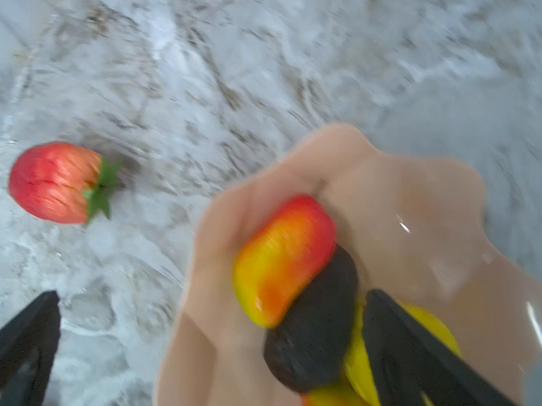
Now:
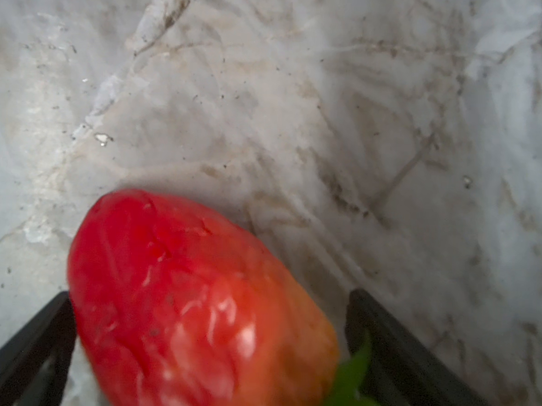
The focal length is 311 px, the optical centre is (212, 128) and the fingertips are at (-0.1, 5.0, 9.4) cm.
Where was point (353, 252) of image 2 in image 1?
[135, 144]
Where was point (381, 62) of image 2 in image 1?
[118, 68]
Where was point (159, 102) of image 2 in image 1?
[31, 118]
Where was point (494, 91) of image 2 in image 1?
[168, 60]
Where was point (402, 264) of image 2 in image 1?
[158, 141]
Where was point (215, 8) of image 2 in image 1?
[43, 74]
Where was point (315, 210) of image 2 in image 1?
[112, 134]
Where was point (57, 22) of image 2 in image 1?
out of view
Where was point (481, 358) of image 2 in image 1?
[208, 165]
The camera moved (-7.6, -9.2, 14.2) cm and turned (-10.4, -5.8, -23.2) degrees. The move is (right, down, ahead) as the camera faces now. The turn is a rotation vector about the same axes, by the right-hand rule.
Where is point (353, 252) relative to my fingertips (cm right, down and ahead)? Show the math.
In image 1: (135, 144)
Lens distortion: small
Without the rotation = (135, 144) rotated by (10.4, 5.8, 23.2) degrees = (177, 64)
Parallax in y = 64 − 252 = -188 px
Pixels from centre = 64 − 128 = -64 px
Depth = (focal length × move down − pixels from centre × move ahead) ÷ parallax = (311 × (-9.2) − (-64) × 14.2) ÷ (-188) = (-2861.2 − (-908.8)) ÷ (-188) = -1952.4 ÷ (-188) = 10.4 cm
Right of the camera ≈ 4.7 cm
Down from the camera ≈ 3.9 cm
From the fingertips = (right, down, depth) − fingertips = (4.7, 3.9, 10.4) − (-0.1, 5.0, 9.4) = (4.8, -1.1, 1.0) cm
Would closing now pinch that exact spot? maybe
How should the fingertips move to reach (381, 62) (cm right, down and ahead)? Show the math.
In image 1: (118, 68)
Lens distortion: small
Without the rotation = (118, 68) rotated by (10.4, 5.8, 23.2) degrees = (190, -18)
Parallax in x = 190 − 381 = -191 px
Pixels from centre = 190 − 212 = -22 px
Depth = (focal length × move right − pixels from centre × move ahead) ÷ parallax = (311 × (-7.6) − (-22) × 14.2) ÷ (-191) = (-2363.6 − (-312.4)) ÷ (-191) = -2051.2 ÷ (-191) = 10.7 cm
Right of the camera ≈ 5.8 cm
Down from the camera ≈ -2.1 cm
From the fingertips = (right, down, depth) − fingertips = (5.8, -2.1, 10.7) − (-0.1, 5.0, 9.4) = (5.9, -7.1, 1.3) cm
Would closing now pinch that exact spot? no
